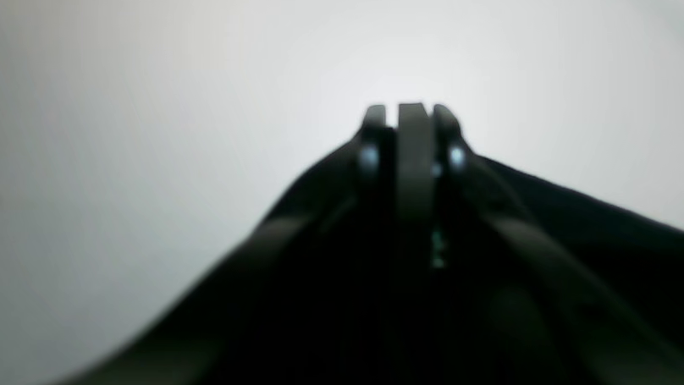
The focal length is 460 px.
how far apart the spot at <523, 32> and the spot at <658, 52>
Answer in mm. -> Roughly 70 millimetres.
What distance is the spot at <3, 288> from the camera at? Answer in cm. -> Roughly 20.6 centimetres.
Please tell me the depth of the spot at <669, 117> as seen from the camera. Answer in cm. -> Roughly 20.2 centimetres.
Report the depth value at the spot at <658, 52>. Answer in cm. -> Roughly 21.2 centimetres.
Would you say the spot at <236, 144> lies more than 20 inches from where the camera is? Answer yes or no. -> No.
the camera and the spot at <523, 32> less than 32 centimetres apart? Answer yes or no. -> Yes.
